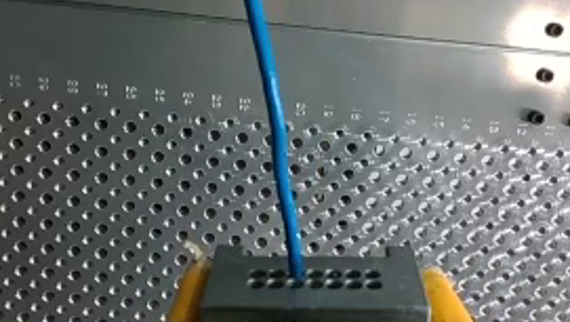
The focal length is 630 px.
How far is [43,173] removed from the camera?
47.1cm

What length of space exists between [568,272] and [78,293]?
1.245 ft

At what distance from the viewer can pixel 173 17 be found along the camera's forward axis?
44.0 centimetres

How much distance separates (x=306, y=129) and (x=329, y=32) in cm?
6.9

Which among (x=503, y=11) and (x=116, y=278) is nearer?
(x=503, y=11)

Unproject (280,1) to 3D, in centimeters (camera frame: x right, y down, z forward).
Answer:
(-0.3, -10.7, 43.2)

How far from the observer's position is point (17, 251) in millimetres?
485

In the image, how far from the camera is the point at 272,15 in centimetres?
43.5

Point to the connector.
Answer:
[310,299]

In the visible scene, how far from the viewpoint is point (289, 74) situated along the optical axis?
44.5 cm

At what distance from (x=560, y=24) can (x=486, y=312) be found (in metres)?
0.222

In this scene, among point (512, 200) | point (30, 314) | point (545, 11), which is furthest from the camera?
point (30, 314)

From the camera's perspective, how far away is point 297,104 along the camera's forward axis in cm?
45.0

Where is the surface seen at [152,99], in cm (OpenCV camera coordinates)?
(-9.3, -4.3, 45.2)

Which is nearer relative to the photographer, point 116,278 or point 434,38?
point 434,38

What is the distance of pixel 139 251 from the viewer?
0.483 m

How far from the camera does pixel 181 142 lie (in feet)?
1.507

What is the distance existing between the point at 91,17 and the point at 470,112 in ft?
0.883
